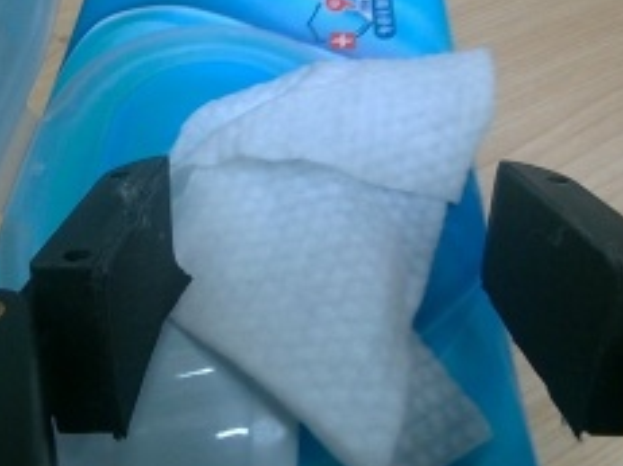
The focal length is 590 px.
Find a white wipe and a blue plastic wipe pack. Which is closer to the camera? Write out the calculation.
White wipe: at (322, 160), depth ≈ 10.0 cm
Blue plastic wipe pack: at (187, 33), depth ≈ 15.6 cm
Compare the depths: 10.0 < 15.6
Closer: white wipe
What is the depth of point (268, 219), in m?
0.10
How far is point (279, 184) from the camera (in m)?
0.10
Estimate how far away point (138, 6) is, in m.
0.17
